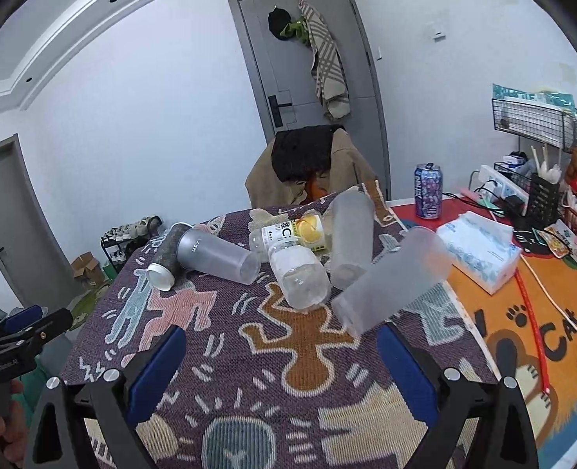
(1) Tell me if the frosted grey cup at pixel [218, 256] is beyond 30in from the camera.
Solution: nope
(2) Tell me if the tissue box at pixel [480, 256] is beyond 5in from the camera.
Solution: yep
(3) Tell me if the drink can at pixel [428, 191] is beyond 36in from the camera.
Solution: nope
(4) Tell me if the dark paper cup at pixel [165, 258] is beyond 41in from the camera.
Solution: nope
(5) Tell me if the yellow-labelled bottle at pixel [292, 234] is beyond 30in from the camera.
Solution: nope
(6) Tell me if pixel [448, 139] is beyond 20in from the camera.
Solution: yep
(7) Tell me how far it is between the drink can at pixel [428, 191] and the dark paper cup at pixel [165, 258].
Solution: about 21.4in
(8) What depth would a depth sensor at the camera report for pixel [386, 421]?
Solution: about 6.4in
